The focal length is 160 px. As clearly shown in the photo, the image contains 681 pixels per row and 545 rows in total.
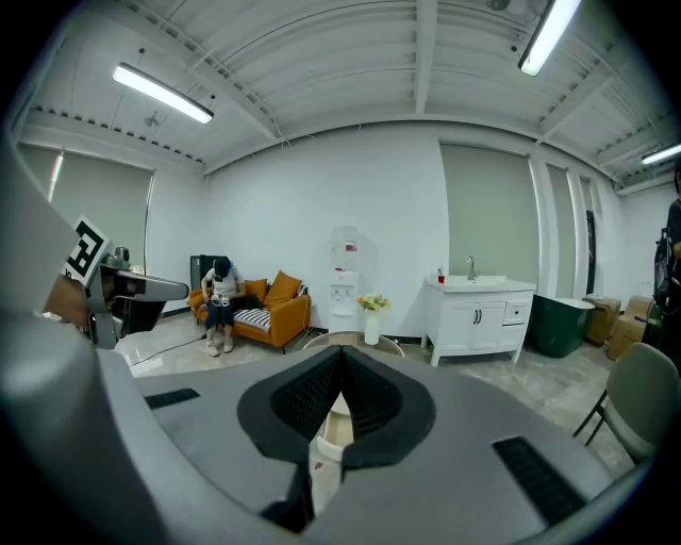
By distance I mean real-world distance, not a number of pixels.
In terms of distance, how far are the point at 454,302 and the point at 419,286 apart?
518 mm

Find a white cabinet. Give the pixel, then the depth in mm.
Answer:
(480, 314), 1073 mm

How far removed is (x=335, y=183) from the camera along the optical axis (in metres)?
1.825

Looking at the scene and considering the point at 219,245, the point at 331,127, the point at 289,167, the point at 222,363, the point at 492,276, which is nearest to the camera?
the point at 222,363

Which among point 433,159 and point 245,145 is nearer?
point 433,159

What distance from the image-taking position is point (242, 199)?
2213 millimetres

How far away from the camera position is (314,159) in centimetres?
187.9

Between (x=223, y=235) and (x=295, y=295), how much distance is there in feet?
5.727

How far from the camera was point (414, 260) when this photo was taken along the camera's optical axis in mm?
1642

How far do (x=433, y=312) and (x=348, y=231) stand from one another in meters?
1.146

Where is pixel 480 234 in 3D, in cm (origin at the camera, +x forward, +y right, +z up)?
(150.6, 157.6, 33.0)

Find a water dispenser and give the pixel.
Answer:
[344,282]

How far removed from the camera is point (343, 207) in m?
1.815

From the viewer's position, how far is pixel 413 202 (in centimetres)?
161.4

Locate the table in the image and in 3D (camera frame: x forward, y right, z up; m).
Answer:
(350,339), at (1.071, 0.050, -0.535)

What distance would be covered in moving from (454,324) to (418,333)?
0.604 metres

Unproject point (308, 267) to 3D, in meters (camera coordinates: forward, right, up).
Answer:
(1.959, -0.441, -0.053)

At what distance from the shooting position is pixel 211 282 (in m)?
1.662

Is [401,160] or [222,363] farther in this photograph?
[401,160]

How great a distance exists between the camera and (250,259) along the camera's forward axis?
2190mm
